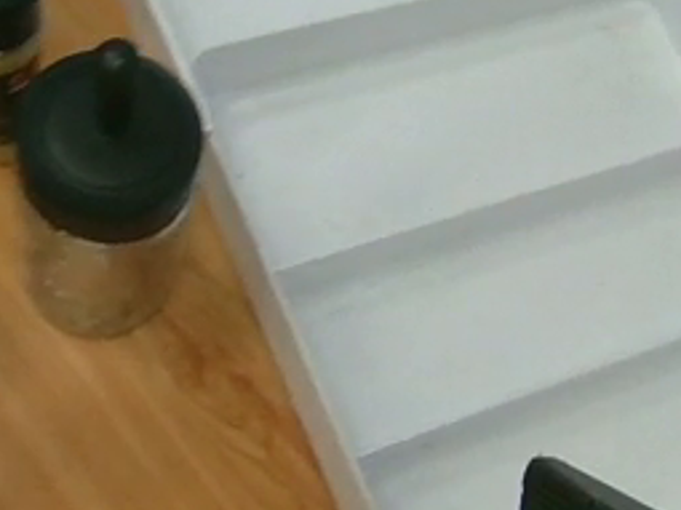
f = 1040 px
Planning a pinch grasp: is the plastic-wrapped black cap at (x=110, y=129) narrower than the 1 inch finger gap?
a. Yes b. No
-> b.
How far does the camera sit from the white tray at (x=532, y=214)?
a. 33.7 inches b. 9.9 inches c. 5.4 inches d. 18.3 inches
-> d.
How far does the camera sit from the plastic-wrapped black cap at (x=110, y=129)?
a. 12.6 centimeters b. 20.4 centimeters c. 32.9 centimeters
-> c.
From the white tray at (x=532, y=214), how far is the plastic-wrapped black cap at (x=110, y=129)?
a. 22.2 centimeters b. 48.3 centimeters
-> a.
